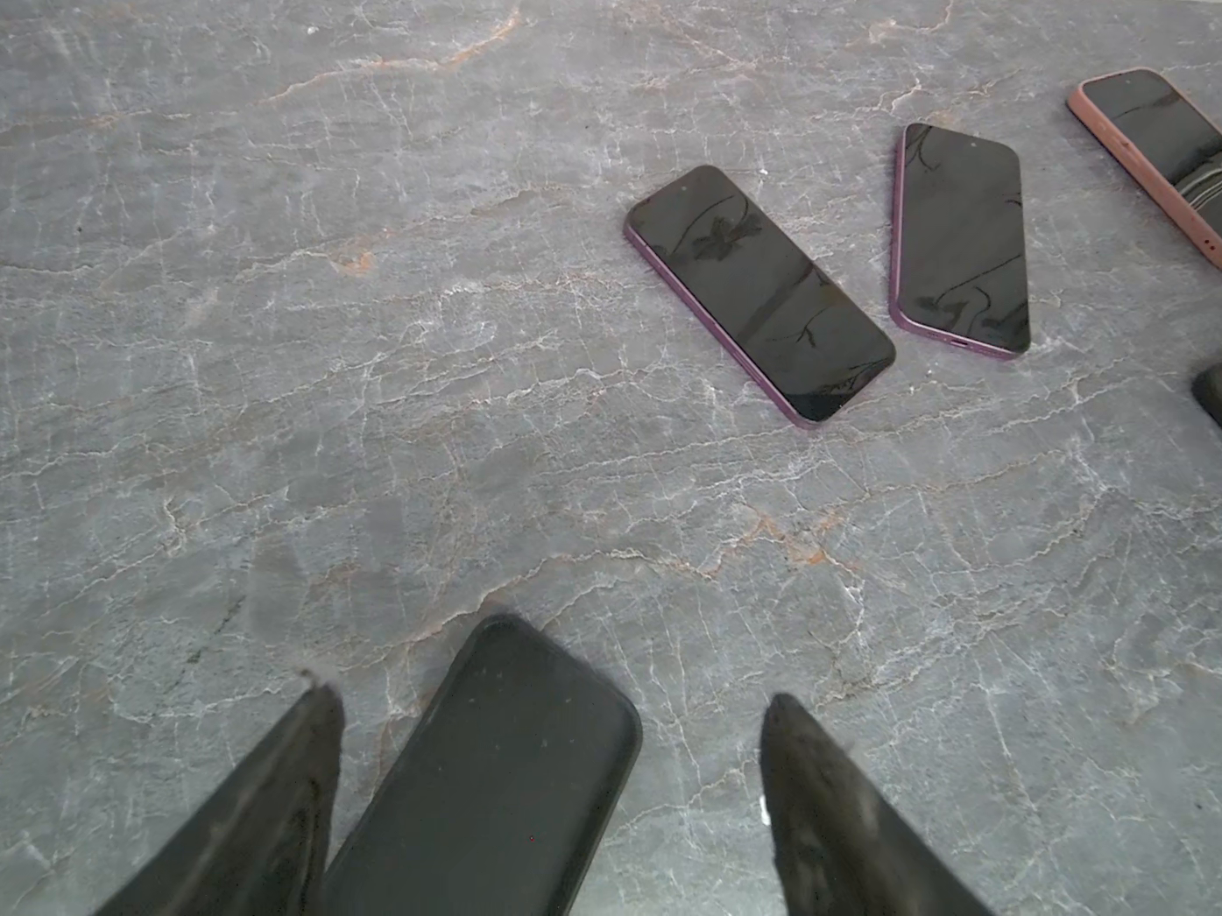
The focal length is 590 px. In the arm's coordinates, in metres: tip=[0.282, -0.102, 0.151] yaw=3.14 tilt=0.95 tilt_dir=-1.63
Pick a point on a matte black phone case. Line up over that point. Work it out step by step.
Matte black phone case: at (491, 774)
Going straight down, the gripper lands at: (516, 718)
Gap right in the picture: about -0.009 m
Gap up in the picture: about -0.017 m
Picture right, in the arm's axes = (cos(yaw), sin(yaw)) = (cos(3.14), sin(3.14)) = (-1.000, 0.002)
Picture up, in the arm's axes = (-sin(yaw), cos(yaw)) = (-0.002, -1.000)
Move = gap right * picture right + gap up * picture up = -0.009 * (-1.000, 0.002) + (-0.017) * (-0.002, -1.000) = (0.009, 0.017) m
Goal = tip + move = (0.282, -0.102) + (0.009, 0.017) = (0.291, -0.085) m
Length of the move = sqrt(0.009^2 + 0.017^2) = 0.019 m
Lined up before the move (within 0.02 m)? 0.019 < 0.02, so yes
